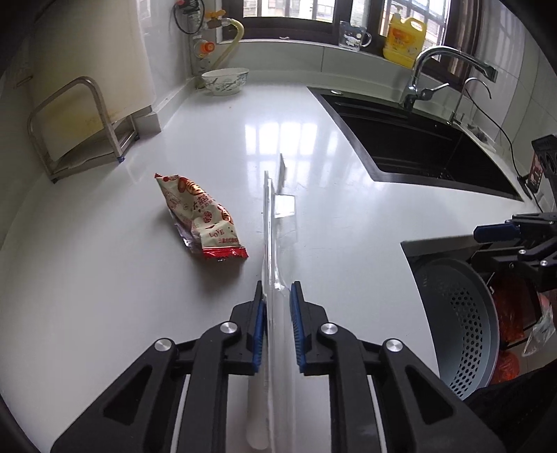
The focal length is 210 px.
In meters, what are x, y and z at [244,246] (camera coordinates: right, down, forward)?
(-0.029, 0.011, 0.183)

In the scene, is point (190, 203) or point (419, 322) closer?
point (419, 322)

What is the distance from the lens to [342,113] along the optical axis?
0.52 metres

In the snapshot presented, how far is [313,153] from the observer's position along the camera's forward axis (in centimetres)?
27.7

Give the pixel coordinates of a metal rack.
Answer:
(80, 128)

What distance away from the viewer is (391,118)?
527mm

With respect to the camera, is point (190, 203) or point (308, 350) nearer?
point (308, 350)

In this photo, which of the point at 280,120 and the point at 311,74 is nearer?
the point at 280,120

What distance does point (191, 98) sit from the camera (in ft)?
1.42

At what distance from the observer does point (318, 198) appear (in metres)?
0.22

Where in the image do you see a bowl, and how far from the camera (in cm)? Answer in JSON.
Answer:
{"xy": [224, 80], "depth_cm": 38.1}

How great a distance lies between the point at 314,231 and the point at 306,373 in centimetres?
14.3

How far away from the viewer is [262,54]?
0.46m

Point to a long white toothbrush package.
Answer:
(269,223)

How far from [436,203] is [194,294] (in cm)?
31.1

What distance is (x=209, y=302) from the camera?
0.15 meters

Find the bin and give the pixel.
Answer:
(459,324)

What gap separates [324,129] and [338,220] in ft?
0.67

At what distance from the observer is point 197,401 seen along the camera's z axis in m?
0.04

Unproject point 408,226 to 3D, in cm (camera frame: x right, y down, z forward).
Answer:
(14.5, -0.8, 20.7)

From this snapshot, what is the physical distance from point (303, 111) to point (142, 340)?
439 millimetres
